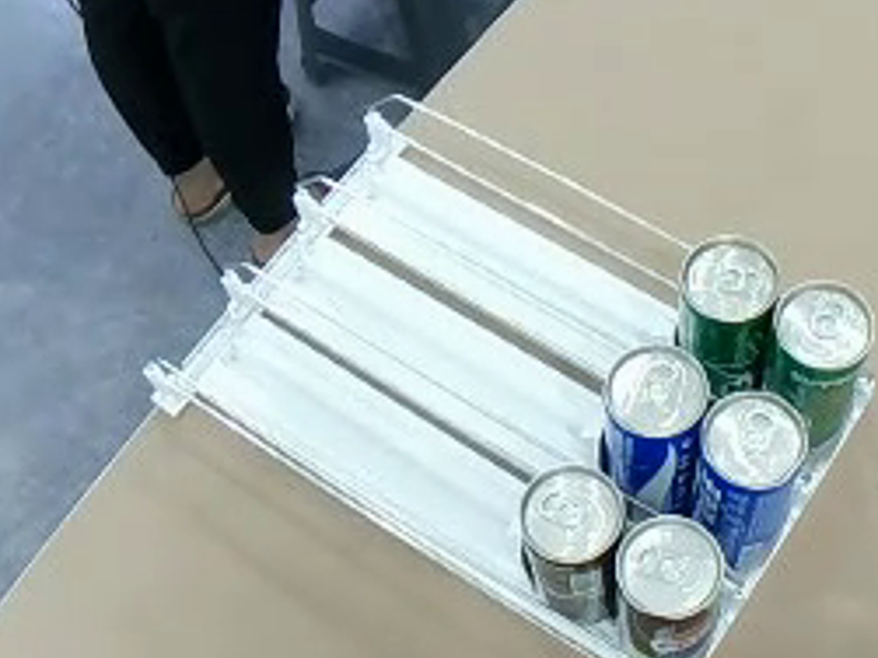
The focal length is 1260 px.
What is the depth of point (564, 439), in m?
0.755
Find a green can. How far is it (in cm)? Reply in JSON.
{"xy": [823, 323], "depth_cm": 62.9}
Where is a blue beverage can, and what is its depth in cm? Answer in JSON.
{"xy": [659, 393], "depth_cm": 61.5}
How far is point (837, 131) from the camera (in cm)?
85.0
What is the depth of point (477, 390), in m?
0.770
